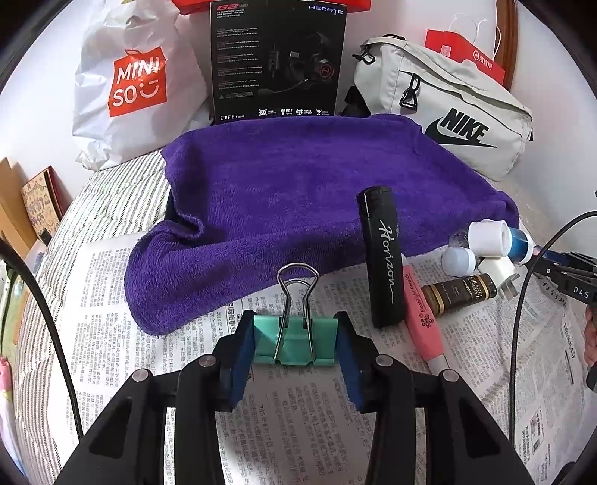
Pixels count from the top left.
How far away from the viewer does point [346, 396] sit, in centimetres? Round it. About 10cm.
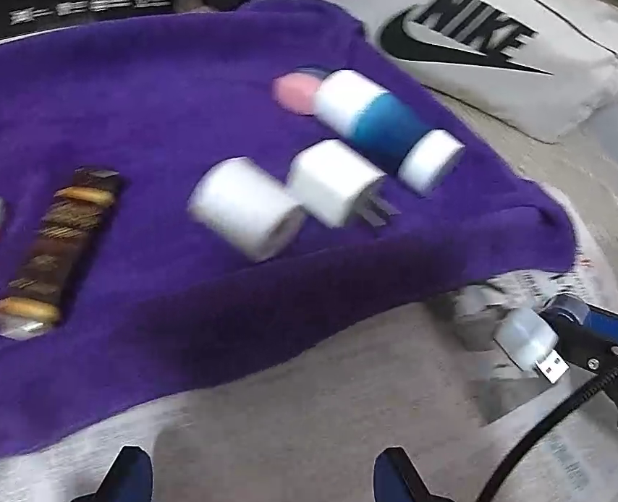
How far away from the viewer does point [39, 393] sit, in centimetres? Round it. About 10cm.
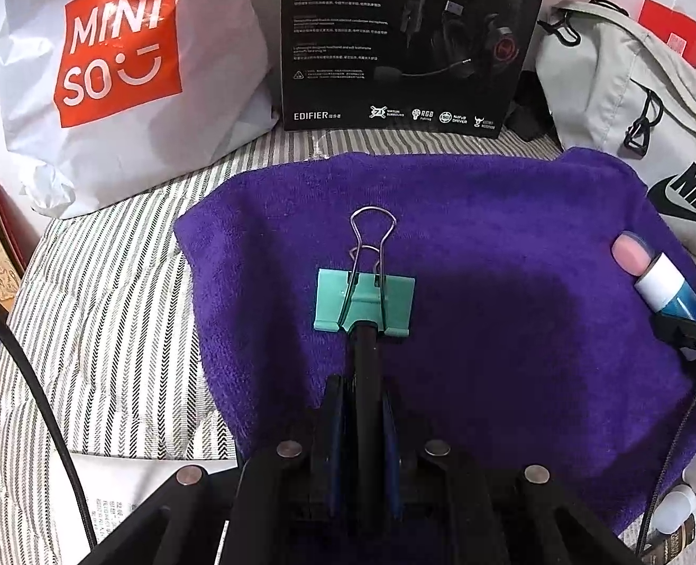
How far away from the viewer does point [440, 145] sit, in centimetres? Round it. About 26cm.
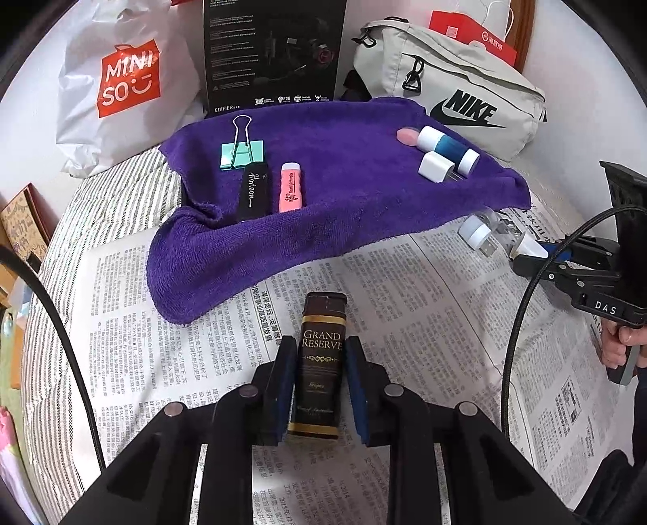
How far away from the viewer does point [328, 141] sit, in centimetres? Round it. About 25cm.
